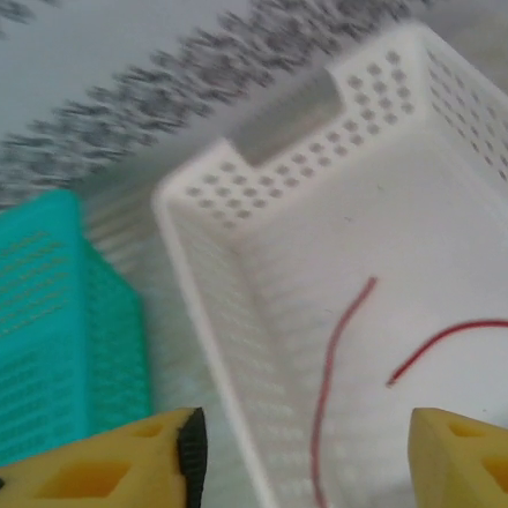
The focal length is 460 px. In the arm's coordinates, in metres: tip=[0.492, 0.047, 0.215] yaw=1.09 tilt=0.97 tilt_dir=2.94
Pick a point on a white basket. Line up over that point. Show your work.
White basket: at (488, 128)
Going straight down, the gripper lands at: (434, 464)
Gap right in the picture ≈ 0.063 m
Gap up in the picture ≈ 0.182 m
Picture right, in the arm's axes = (cos(yaw), sin(yaw)) = (cos(1.09), sin(1.09)) = (0.462, 0.887)
Picture up, in the arm's axes = (-sin(yaw), cos(yaw)) = (-0.887, 0.462)
Move = gap right · picture right + gap up · picture up = 0.063 · (0.462, 0.887) + 0.182 · (-0.887, 0.462) = (-0.132, 0.140) m
New position = tip + move = (0.492, 0.047) + (-0.132, 0.140) = (0.360, 0.187) m
Length of the move = √((-0.132)² + 0.140²) = 0.192 m
Lined up already (within 0.02 m)? 0.192 ≥ 0.02, so no
